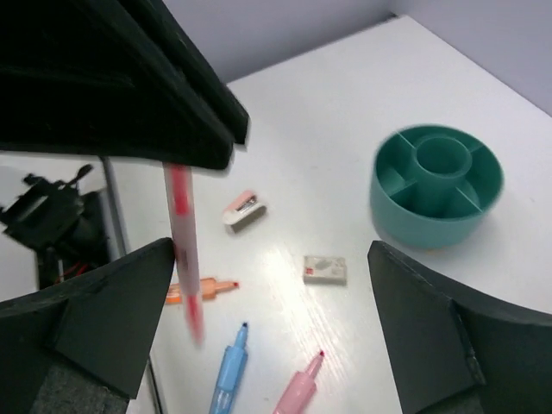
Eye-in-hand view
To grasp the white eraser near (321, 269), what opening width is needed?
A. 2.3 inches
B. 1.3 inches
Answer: B.
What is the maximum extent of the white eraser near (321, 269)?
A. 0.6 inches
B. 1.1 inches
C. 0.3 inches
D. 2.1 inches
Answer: D.
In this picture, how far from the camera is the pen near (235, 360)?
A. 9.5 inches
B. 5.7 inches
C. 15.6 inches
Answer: C.
